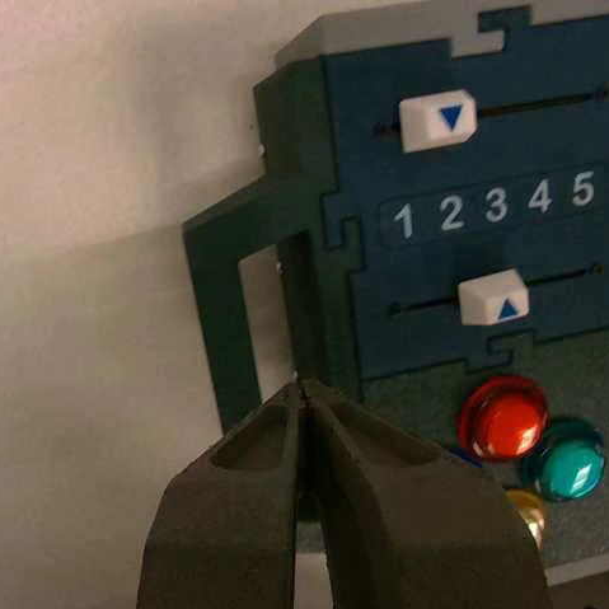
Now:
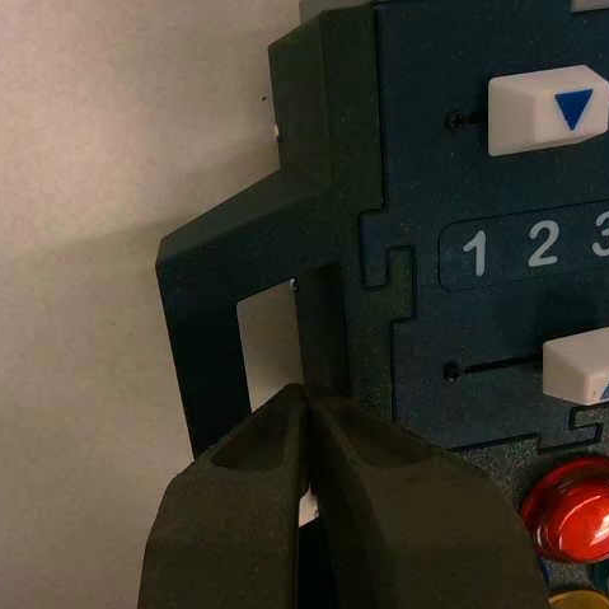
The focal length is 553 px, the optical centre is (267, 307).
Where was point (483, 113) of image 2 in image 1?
[398, 124]
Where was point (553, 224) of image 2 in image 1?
[457, 199]
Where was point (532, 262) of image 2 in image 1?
[444, 227]
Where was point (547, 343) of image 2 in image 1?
[460, 285]
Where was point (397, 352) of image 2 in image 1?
[354, 296]
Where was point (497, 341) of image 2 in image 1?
[426, 286]
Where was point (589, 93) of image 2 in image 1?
[461, 107]
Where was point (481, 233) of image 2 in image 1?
[406, 206]
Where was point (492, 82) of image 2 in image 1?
[401, 103]
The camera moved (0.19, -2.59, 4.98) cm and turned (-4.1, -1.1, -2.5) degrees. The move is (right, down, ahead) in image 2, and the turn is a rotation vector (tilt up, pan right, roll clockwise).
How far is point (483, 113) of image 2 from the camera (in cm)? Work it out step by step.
Match in image 1: (398, 124)
Lens distortion: small
With the camera's turn undone = (398, 124) rotated by (4.1, 1.1, 2.5) degrees = (422, 84)
Parallax in x = 422 - 483 = -61 px
Pixels from centre = 422 - 267 = 155 px
Depth = (focal length × move right - pixels from centre × move ahead) / parallax = (553 × 0.19 - 155 × 4.98) / (-61) = (105.07 - 771.9) / (-61) = -666.83 / (-61) = 10.9 cm
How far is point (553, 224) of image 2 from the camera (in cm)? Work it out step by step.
Match in image 1: (457, 199)
Lens distortion: small
With the camera's turn undone = (457, 199) rotated by (4.1, 1.1, 2.5) degrees = (478, 165)
Parallax in x = 478 - 553 = -75 px
Pixels from centre = 478 - 267 = 211 px
Depth = (focal length × move right - pixels from centre × move ahead) / parallax = (553 × 0.19 - 211 × 4.98) / (-75) = (105.07 - 1050.78) / (-75) = -945.71 / (-75) = 12.6 cm
